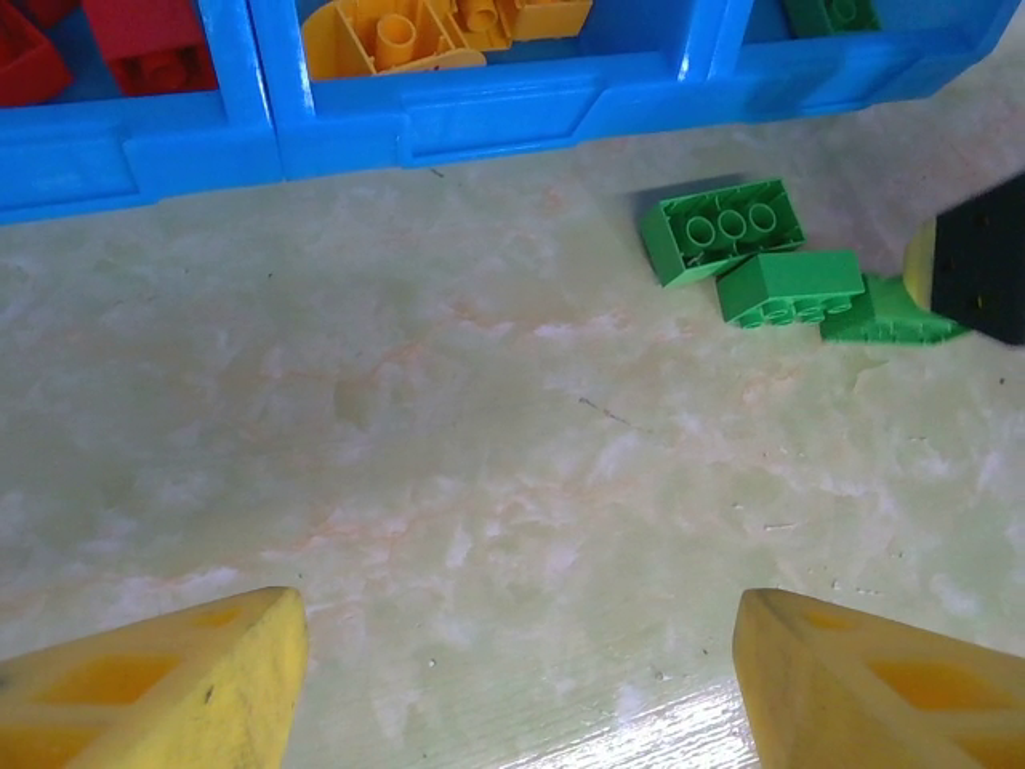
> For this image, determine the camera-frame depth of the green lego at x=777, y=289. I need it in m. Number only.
0.249
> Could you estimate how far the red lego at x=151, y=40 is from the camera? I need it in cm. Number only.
20.7
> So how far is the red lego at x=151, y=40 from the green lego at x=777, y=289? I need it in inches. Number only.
9.5
